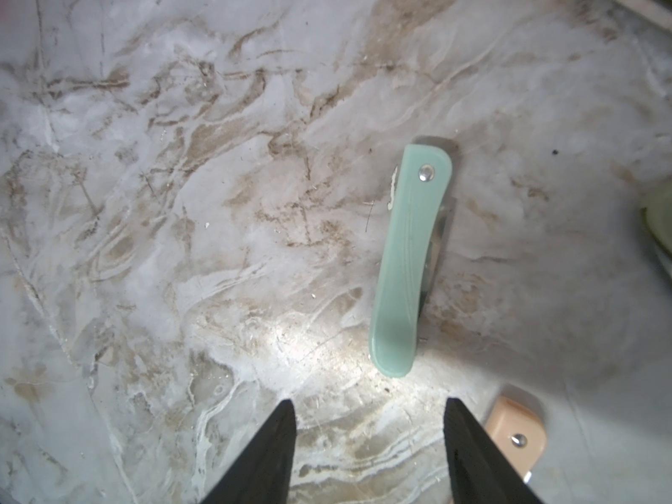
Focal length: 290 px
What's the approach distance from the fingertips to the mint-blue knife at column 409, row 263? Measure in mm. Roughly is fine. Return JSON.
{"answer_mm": 54}

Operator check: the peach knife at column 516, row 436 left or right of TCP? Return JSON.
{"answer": "right"}

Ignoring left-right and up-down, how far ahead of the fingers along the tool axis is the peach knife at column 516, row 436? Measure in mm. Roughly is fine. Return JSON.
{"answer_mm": 12}

